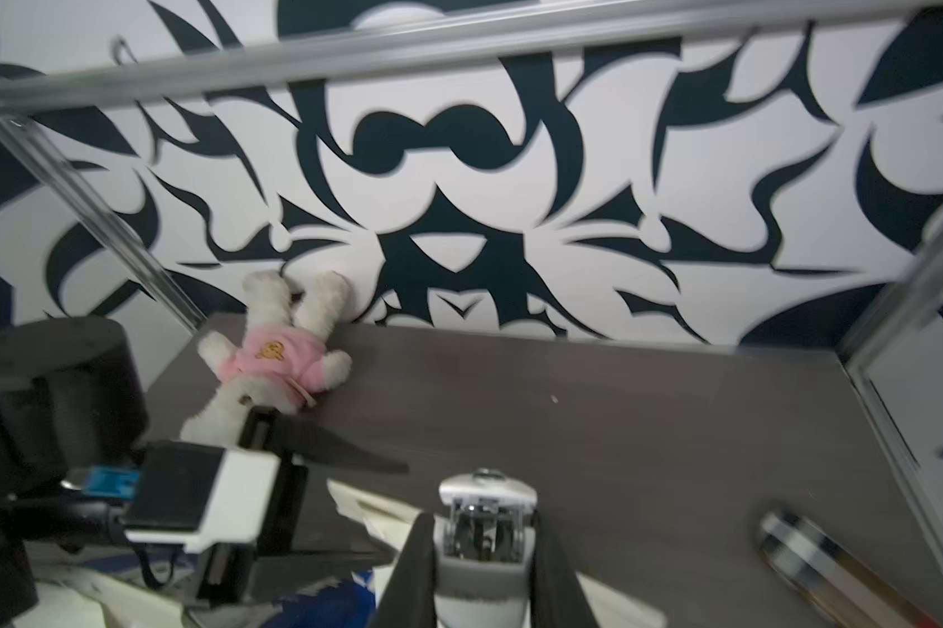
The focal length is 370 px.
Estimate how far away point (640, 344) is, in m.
0.60
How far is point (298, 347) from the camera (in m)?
0.57
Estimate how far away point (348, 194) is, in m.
0.54
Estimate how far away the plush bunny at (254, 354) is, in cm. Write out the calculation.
Physical size ≈ 22.1 cm
Edges: (198, 344), (348, 373)
Apparent size = √((348 − 198)² + (373 − 344)²) = 153 px
Depth = focal length × physical size ÷ apparent size = 370 × 22.1 ÷ 153 = 53.4 cm
